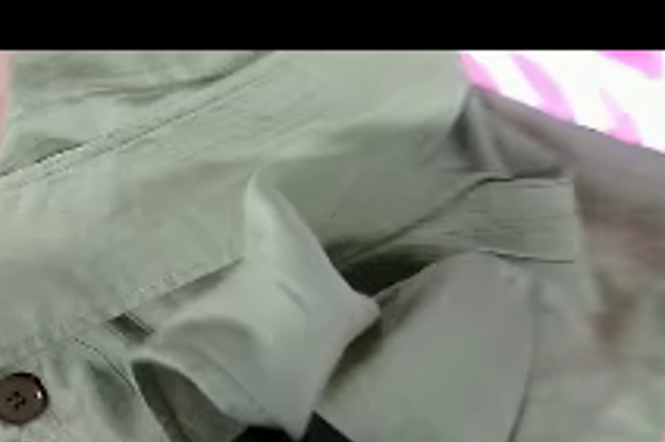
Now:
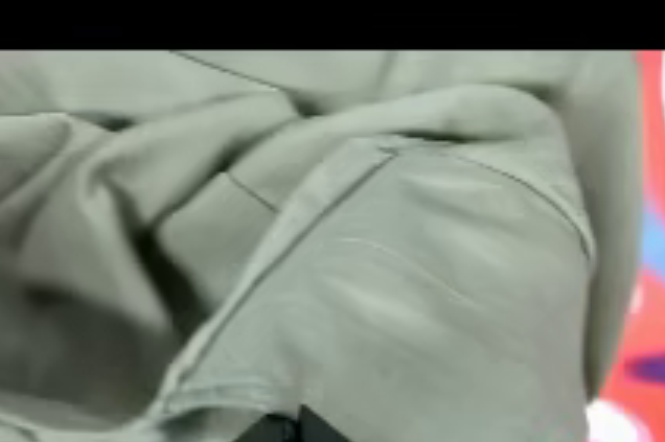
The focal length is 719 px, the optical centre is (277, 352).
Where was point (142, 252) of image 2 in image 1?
out of view
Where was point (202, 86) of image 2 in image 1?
out of view
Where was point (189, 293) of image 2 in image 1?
out of view
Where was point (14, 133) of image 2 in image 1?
out of view
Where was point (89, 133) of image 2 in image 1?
out of view
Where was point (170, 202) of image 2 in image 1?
out of view
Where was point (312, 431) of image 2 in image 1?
on the gripper
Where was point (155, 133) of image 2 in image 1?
out of view
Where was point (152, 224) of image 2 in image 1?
out of view
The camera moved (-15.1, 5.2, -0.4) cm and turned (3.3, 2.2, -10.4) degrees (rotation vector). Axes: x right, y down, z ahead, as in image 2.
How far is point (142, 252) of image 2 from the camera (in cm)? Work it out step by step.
Match in image 1: out of view, so can't triangulate
Estimated depth: about 33.8 cm
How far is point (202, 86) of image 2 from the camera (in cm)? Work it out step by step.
Match in image 1: out of view, so can't triangulate
Estimated depth: about 32.1 cm
